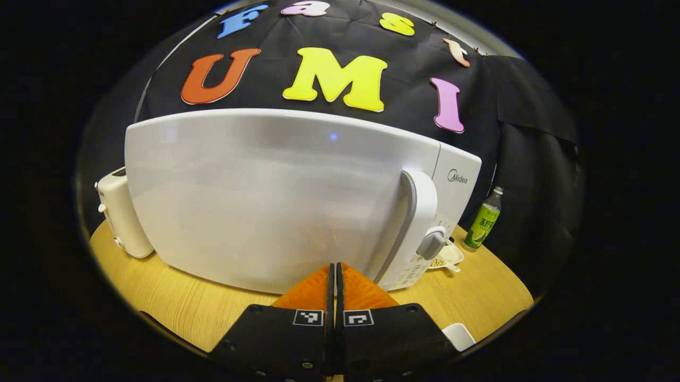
> hey which is further back, the surface at 237,278 or the white microwave at 276,196
surface at 237,278
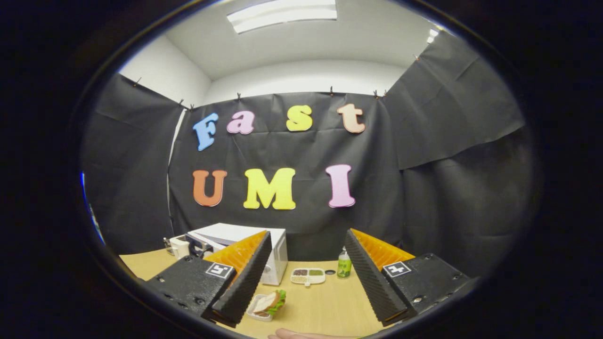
> hey which is further back, the surface at 232,95 or the microwave at 278,254
surface at 232,95
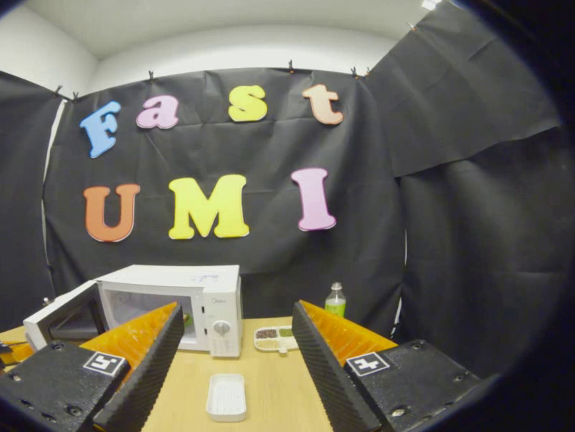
> hey which is further back, the white microwave at 201,290 or the green bottle at 336,300
green bottle
